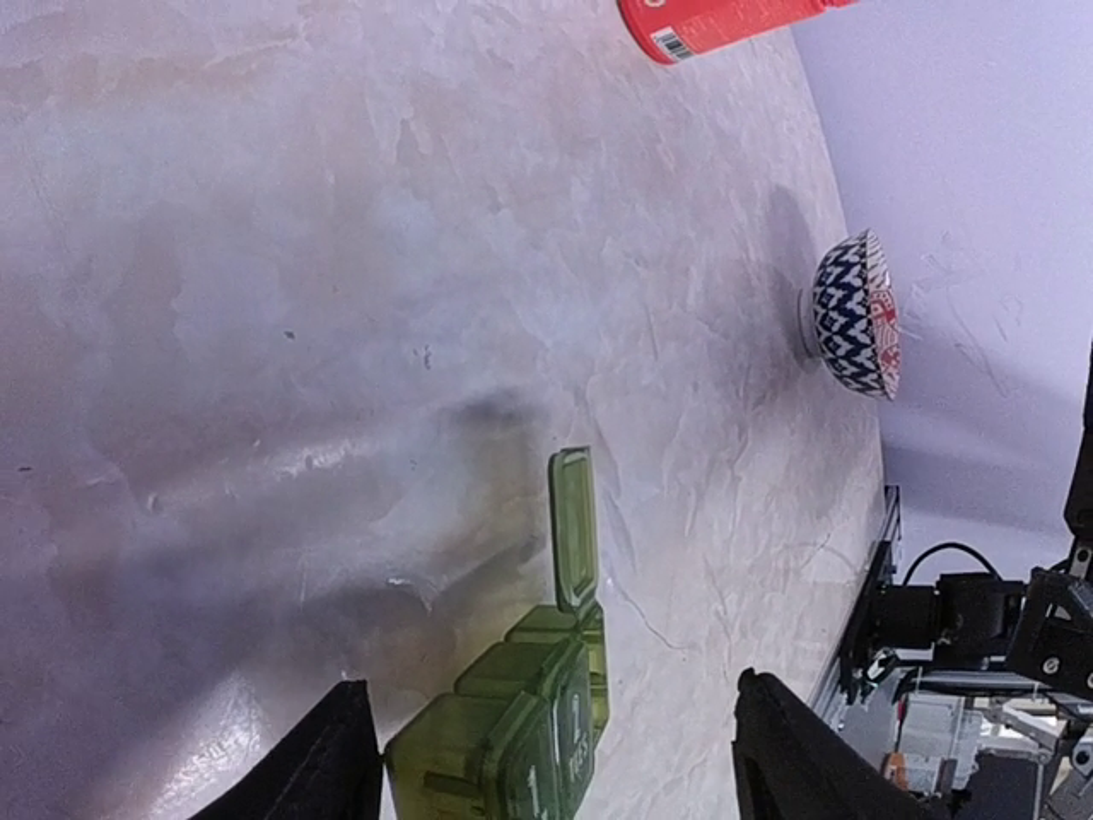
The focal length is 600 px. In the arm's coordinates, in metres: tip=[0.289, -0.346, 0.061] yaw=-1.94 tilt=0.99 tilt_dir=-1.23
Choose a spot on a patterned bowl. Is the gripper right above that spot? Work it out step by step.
Patterned bowl: at (847, 308)
Spot straight below the gripper: (460, 679)
Error right in the image ≈ 0.282 m
Error up in the image ≈ 0.136 m
Image right, in the arm's axes = (cos(yaw), sin(yaw)) = (cos(-1.94), sin(-1.94)) = (-0.361, -0.933)
Image up, in the arm's axes = (-sin(yaw), cos(yaw)) = (0.933, -0.361)
Move = error right · image right + error up · image up = 0.282 · (-0.361, -0.933) + 0.136 · (0.933, -0.361) = (0.025, -0.312) m
New position = tip + move = (0.289, -0.346) + (0.025, -0.312) = (0.314, -0.658) m
Length of the move = √(0.025² + (-0.312)²) = 0.313 m
Lined up (within 0.02 m)? 0.313 ≥ 0.02, so no
